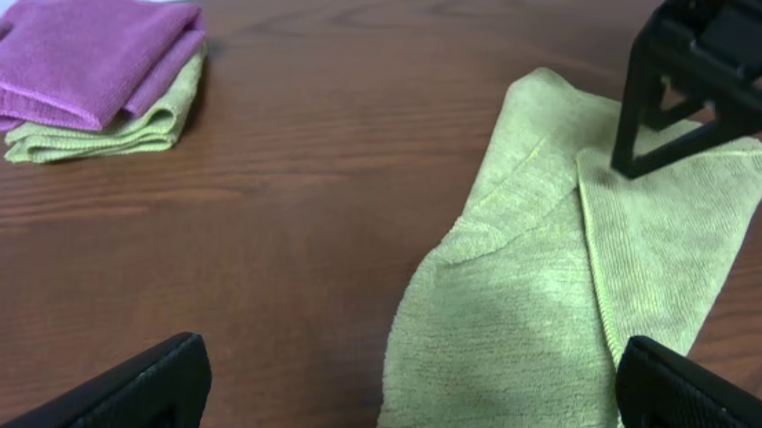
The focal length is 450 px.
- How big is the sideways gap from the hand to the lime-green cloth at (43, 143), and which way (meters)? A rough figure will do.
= left 0.26
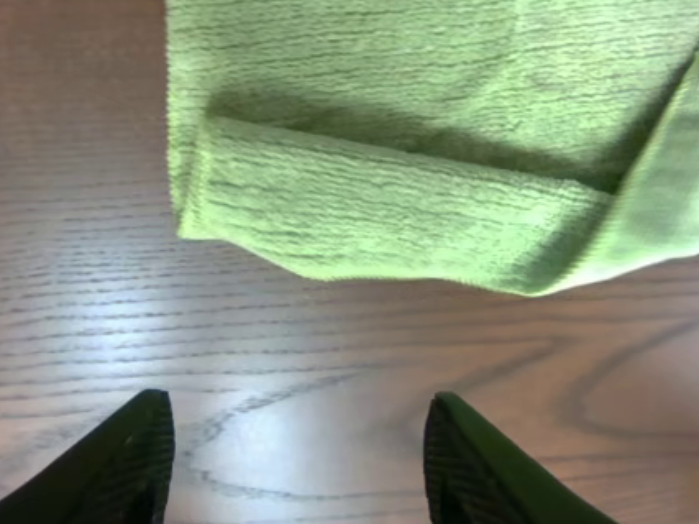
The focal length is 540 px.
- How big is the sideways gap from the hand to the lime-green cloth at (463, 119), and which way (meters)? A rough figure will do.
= right 0.07
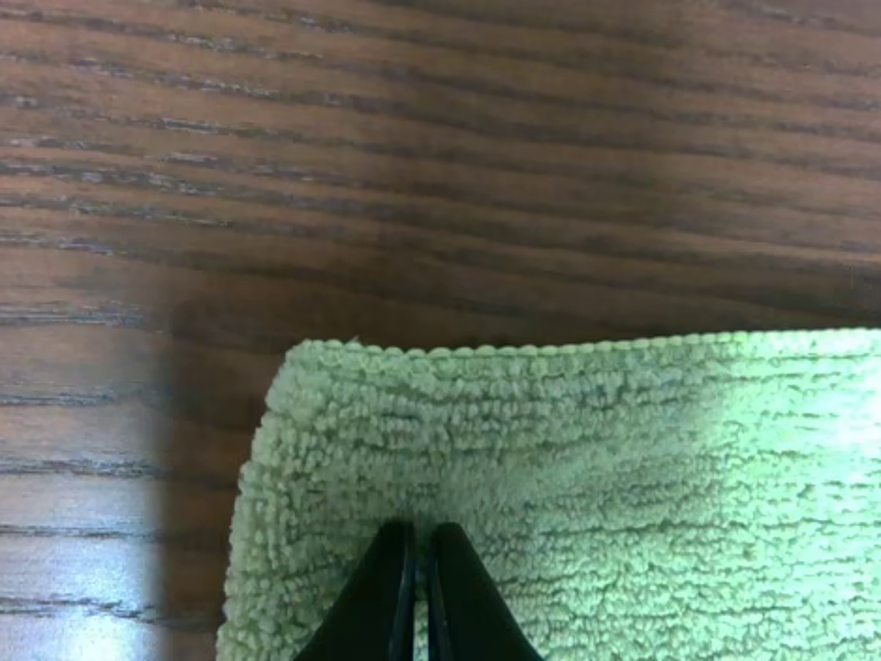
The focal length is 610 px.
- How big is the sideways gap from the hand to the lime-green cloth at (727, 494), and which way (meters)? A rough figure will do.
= right 0.05
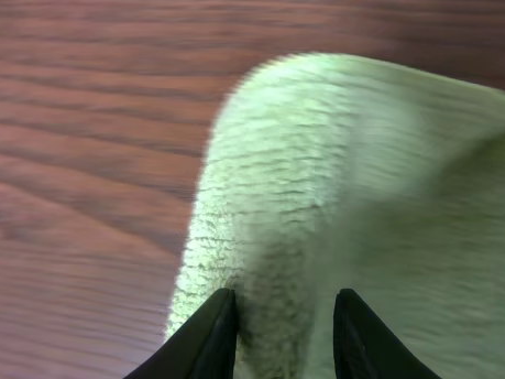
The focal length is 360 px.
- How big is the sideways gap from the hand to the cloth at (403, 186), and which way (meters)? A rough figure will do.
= right 0.04
